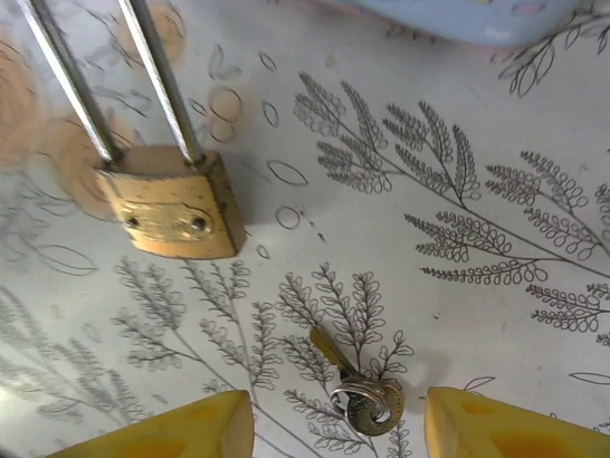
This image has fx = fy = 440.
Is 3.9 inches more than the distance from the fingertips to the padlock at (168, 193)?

Yes

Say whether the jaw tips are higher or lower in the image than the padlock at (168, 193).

Lower

